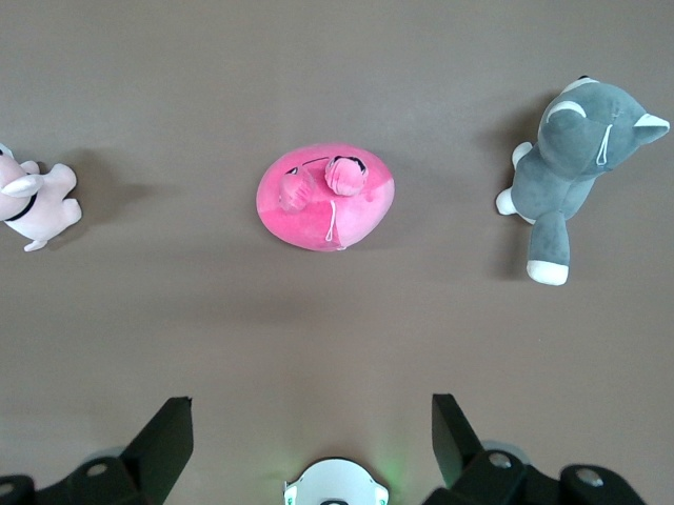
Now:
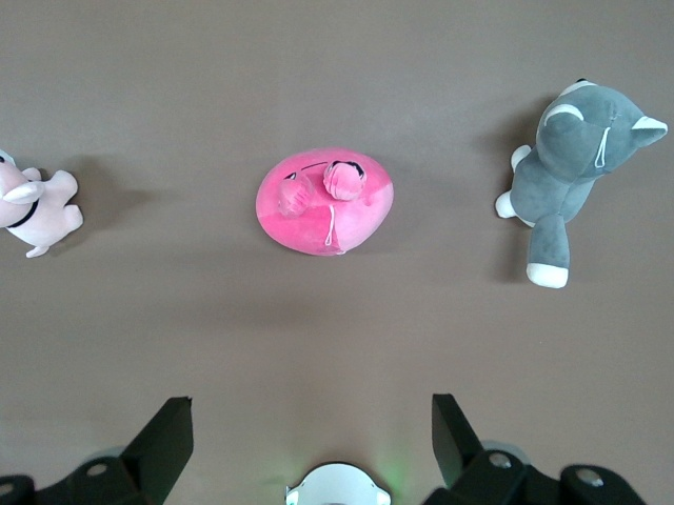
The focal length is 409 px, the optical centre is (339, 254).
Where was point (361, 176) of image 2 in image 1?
[363, 171]
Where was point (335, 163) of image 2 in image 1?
[337, 158]
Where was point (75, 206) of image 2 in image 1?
[73, 200]
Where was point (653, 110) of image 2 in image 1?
[655, 108]
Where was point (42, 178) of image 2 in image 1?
[41, 171]
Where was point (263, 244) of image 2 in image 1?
[263, 239]
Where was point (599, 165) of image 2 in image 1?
[601, 163]
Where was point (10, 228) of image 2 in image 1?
[8, 222]
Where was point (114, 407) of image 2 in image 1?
[112, 402]
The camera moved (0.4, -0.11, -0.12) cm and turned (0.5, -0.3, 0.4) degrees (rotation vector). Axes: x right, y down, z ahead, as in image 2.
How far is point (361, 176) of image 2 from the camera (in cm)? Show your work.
Same point in image 1: (363, 171)
Lens distortion: small
Corrected for the turn = (363, 171) rotated by (-0.5, 0.3, -0.4) degrees = (365, 175)
Shift in x = 365 − 361 = 4 px, too small to triangulate
Depth ≈ 47.0 cm
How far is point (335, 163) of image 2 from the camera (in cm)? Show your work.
Same point in image 1: (337, 158)
Lens distortion: small
Corrected for the turn = (337, 158) rotated by (-0.5, 0.3, -0.4) degrees = (338, 162)
Shift in x = 338 − 335 = 3 px, too small to triangulate
Depth ≈ 47.4 cm
